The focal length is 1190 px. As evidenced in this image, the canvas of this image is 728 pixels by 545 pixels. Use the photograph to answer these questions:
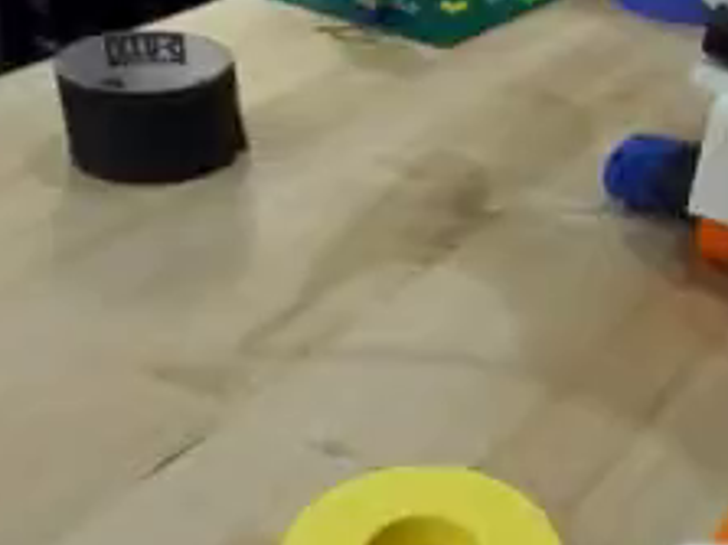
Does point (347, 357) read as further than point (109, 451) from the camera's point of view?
Yes

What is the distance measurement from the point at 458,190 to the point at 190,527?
26.8 centimetres

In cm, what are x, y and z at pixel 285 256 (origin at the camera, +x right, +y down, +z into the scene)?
(-3.4, -0.7, 56.4)

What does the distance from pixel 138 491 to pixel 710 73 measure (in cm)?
29.5

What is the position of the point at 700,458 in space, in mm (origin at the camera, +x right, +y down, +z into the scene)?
(125, 69, 429)

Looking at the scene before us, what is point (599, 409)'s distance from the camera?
1.501ft

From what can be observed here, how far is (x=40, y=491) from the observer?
428 mm

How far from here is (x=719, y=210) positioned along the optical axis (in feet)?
1.724

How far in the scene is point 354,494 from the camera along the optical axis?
39.6 cm

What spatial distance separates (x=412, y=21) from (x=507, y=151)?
7.58 inches

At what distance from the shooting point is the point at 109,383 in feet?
1.577

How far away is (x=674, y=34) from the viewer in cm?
82.6

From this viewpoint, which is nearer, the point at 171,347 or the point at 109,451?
the point at 109,451

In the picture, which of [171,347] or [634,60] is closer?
[171,347]

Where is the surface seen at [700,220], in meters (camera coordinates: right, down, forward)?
(0.155, -0.026, 0.540)

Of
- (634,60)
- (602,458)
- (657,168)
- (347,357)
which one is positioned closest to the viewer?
(602,458)

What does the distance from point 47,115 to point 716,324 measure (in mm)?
381

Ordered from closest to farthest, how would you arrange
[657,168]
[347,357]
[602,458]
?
[602,458]
[347,357]
[657,168]

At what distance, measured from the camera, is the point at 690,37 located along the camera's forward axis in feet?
2.691

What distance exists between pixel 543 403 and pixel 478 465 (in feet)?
0.156

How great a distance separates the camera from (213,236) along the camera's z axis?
58.0cm

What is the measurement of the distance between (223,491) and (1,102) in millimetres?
359

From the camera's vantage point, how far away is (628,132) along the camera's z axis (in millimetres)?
686
